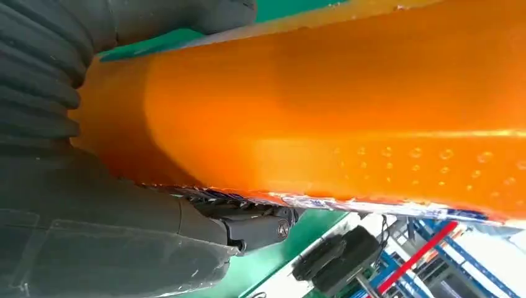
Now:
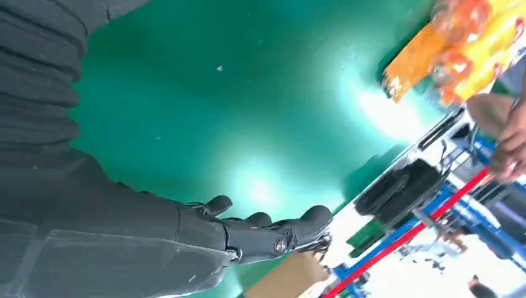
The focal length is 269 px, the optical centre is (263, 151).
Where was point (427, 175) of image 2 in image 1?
[366, 242]
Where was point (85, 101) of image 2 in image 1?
out of view
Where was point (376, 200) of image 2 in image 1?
[313, 265]
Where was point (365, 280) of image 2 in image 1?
out of view
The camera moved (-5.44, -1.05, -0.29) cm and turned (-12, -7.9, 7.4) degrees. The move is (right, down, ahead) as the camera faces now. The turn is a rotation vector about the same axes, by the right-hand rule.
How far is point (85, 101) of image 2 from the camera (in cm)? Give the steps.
Match in image 1: out of view, so can't triangulate
Estimated depth ≈ 20.7 cm
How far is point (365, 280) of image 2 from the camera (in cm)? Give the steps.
Match in image 1: out of view, so can't triangulate
Estimated depth ≈ 269.2 cm
